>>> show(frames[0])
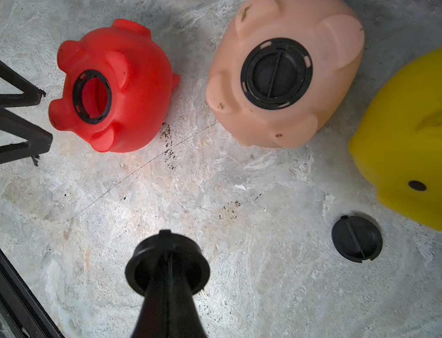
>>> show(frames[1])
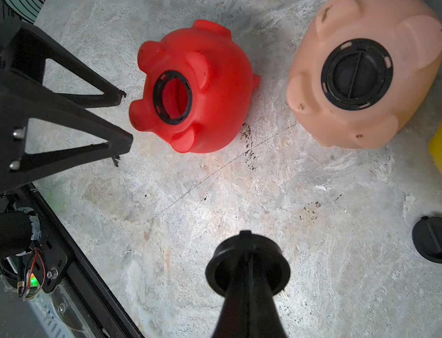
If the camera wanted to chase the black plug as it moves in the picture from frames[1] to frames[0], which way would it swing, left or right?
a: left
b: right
a: left
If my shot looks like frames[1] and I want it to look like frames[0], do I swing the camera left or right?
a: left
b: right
b: right
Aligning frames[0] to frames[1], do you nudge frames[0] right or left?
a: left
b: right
b: right
